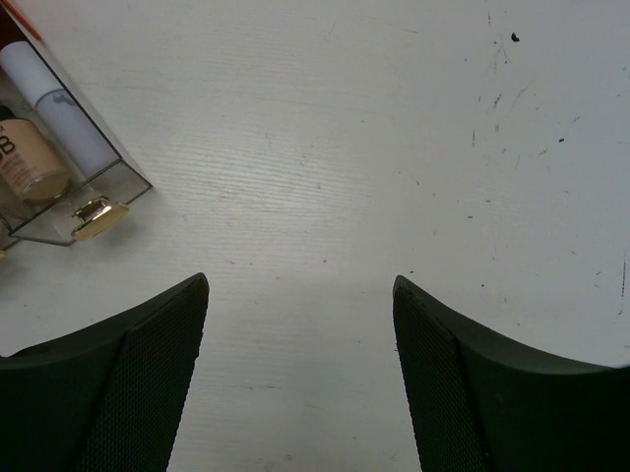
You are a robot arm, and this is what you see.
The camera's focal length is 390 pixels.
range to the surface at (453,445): 84 mm.
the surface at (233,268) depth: 297 mm.
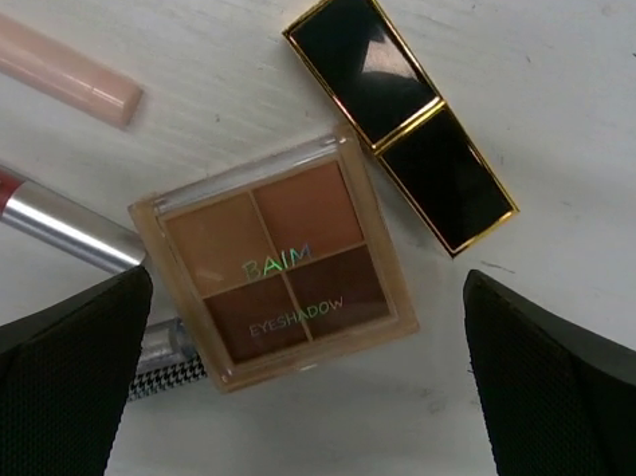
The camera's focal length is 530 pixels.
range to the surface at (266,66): 145 mm.
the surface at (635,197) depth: 161 mm.
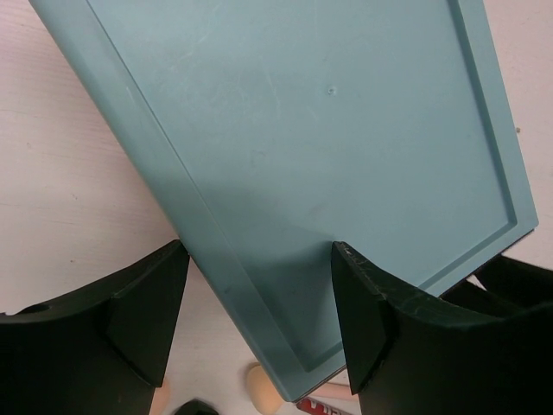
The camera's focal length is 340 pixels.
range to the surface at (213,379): 306 mm.
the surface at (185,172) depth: 122 mm.
